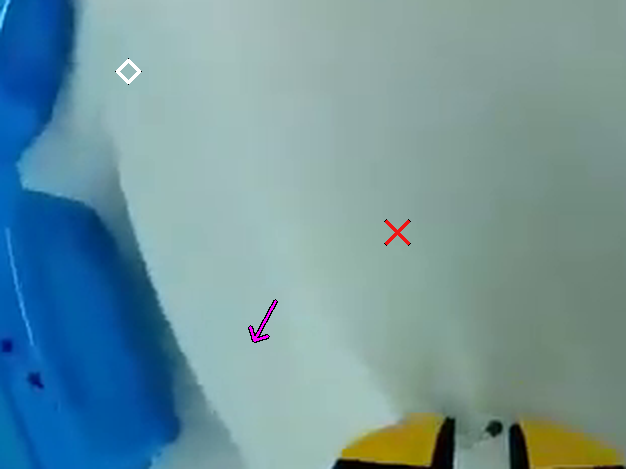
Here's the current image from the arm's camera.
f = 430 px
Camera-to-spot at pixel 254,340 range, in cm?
14.5 cm from the camera.

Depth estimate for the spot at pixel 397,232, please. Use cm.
Depth: 12.9 cm.

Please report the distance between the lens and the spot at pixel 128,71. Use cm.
18.6 cm.

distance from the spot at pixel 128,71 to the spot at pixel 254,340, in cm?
Just about 14.2 cm.

